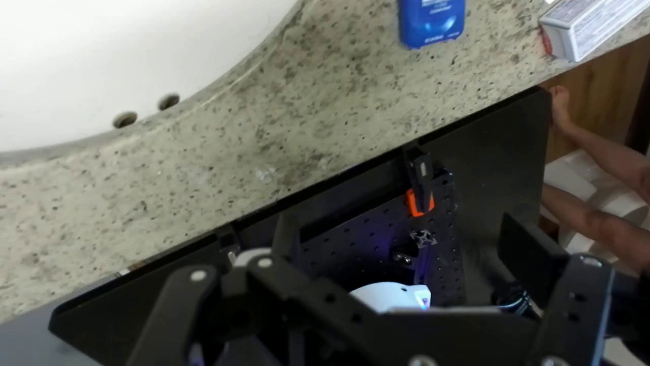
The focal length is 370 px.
The estimated depth of the surface at x=396, y=350 from the camera is 7 centimeters.
In this image, the depth of the surface at x=336, y=126 is roughly 27 centimeters.
Weighing the surface at x=580, y=328 against the surface at x=553, y=61 for camera distance, the nearer is the surface at x=580, y=328.
The camera is separated from the surface at x=222, y=59 by 24 centimeters.
The range from the camera to the surface at x=329, y=87 is 25 centimeters.
From the viewpoint of this photo, the surface at x=28, y=109 is 23 centimeters away.
